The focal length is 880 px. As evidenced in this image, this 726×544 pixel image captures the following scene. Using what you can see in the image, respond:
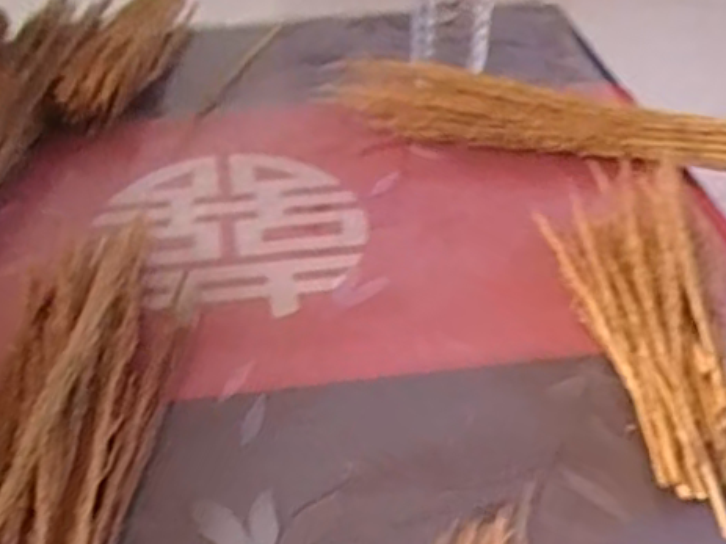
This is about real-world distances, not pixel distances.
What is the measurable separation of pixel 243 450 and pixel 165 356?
0.081 metres

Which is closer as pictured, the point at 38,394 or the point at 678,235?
the point at 38,394

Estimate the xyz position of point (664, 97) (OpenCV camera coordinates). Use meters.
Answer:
(0.823, -0.476, 2.451)

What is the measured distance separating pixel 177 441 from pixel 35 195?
0.289 metres

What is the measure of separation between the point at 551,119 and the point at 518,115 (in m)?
0.025

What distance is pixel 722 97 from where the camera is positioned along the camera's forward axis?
2.433 metres

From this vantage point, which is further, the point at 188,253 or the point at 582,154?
the point at 582,154

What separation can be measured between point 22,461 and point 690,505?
34.1cm

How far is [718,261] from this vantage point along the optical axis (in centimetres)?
57.9

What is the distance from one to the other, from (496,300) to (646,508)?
0.171 meters

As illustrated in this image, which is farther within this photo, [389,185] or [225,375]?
[389,185]

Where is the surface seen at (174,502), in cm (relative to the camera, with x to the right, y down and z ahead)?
(-9.9, 12.1, 45.7)

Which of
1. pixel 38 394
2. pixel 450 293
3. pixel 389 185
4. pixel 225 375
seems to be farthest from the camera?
pixel 389 185

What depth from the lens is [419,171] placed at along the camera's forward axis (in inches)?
27.10

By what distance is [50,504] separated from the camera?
42.5 cm

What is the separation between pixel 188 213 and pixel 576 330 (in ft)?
0.939

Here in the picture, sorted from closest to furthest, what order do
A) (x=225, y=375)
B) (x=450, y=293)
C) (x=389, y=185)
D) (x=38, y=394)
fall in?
(x=38, y=394) → (x=225, y=375) → (x=450, y=293) → (x=389, y=185)

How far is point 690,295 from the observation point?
20.60 inches

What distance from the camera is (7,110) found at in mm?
670

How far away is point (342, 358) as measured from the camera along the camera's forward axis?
54.1 cm

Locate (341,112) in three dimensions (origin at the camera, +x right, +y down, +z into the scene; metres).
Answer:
(-0.018, -0.133, 0.734)

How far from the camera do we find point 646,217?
58.2 cm

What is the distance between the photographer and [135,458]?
18.41 inches
